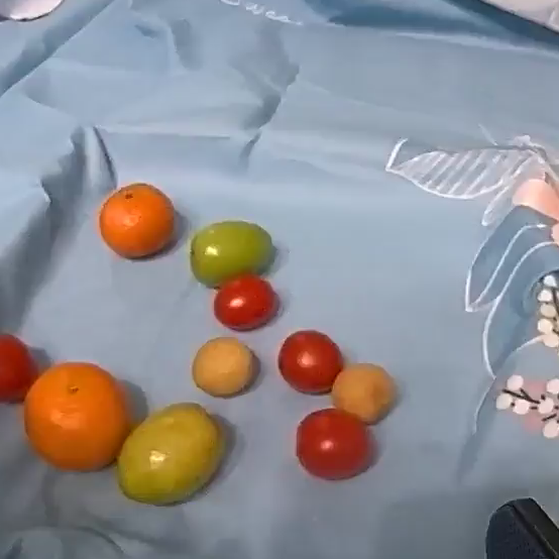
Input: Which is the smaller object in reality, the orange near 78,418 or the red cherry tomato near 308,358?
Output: The red cherry tomato.
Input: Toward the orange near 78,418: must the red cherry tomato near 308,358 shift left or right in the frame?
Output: Left.
